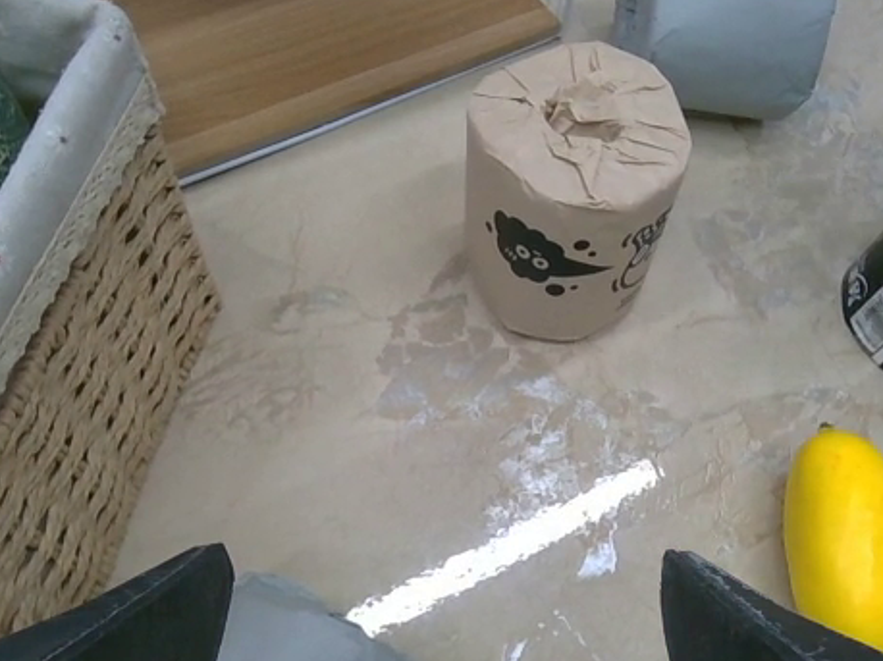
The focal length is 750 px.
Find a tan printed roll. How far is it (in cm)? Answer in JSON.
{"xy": [577, 130], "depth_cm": 34.7}
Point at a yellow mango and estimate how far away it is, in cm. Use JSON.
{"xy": [851, 519], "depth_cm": 35.0}
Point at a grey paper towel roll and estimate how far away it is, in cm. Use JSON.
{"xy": [735, 41], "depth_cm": 44.1}
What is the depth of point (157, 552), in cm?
36.4
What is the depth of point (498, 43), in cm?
51.0
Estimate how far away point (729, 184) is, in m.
0.494
